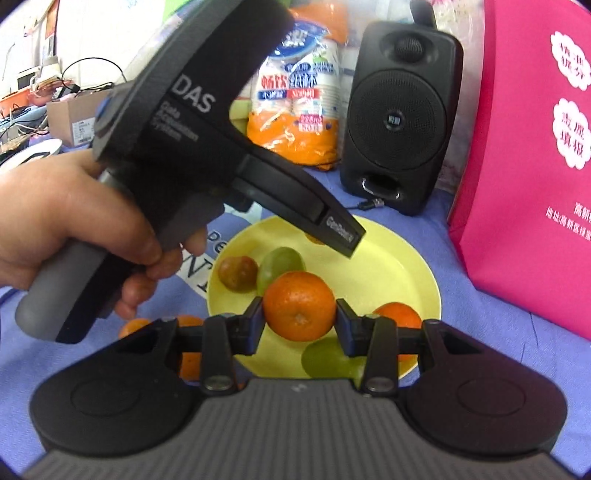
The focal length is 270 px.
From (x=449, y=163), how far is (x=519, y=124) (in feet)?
0.687

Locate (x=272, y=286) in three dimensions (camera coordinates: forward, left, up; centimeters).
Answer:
(13.3, 1.3, -2.4)

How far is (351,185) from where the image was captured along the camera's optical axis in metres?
0.346

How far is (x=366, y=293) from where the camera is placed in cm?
22.1

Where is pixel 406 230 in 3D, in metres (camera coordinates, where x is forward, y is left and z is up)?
(0.295, -0.123, 0.008)

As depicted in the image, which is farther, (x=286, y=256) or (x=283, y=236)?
(x=283, y=236)

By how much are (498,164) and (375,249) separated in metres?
0.144

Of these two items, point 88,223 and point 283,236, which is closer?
point 88,223

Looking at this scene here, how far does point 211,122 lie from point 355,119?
25.3 cm

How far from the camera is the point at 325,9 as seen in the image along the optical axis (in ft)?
1.066

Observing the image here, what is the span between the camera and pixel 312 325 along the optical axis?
0.124 m

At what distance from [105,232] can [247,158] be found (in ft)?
0.205

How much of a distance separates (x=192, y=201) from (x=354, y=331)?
87mm

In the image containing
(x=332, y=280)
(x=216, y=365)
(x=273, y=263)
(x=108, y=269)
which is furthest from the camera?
(x=332, y=280)

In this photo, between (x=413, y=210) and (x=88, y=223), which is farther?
(x=413, y=210)

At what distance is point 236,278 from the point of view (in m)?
0.203

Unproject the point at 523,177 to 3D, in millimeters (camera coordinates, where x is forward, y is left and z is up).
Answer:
(181, -203, 53)

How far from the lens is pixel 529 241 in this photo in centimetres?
19.0

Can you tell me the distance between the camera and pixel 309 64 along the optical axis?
341 mm

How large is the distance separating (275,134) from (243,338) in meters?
0.349

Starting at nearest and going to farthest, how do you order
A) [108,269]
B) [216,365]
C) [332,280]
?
[216,365] → [108,269] → [332,280]

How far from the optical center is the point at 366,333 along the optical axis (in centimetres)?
9.7

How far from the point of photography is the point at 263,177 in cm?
11.0
